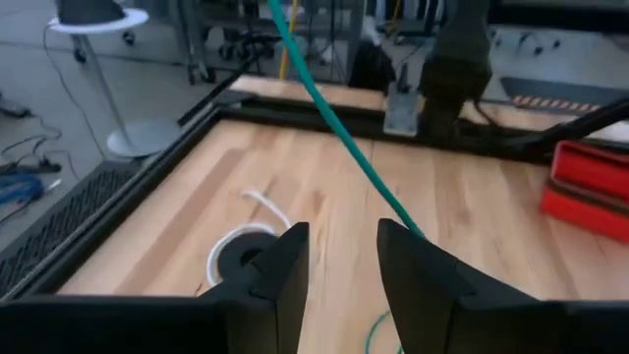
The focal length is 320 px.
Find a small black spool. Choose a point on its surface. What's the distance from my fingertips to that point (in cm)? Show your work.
Where the fingertips would meet: at (346, 235), depth ≈ 11.0 cm
Small black spool: at (252, 242), depth ≈ 31.0 cm
Forward = object depth - fingertip depth = 31.0 - 11.0 = 20.0 cm
Right of the fingertips ≈ -7.3 cm
Down from the fingertips ≈ 4.2 cm
Total distance = √(forward² + right² + down²) = √(20.0² + (-7.3)² + 4.2²) = 21.7 cm
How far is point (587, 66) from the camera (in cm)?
290.5
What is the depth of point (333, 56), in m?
2.053
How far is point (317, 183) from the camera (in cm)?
43.3
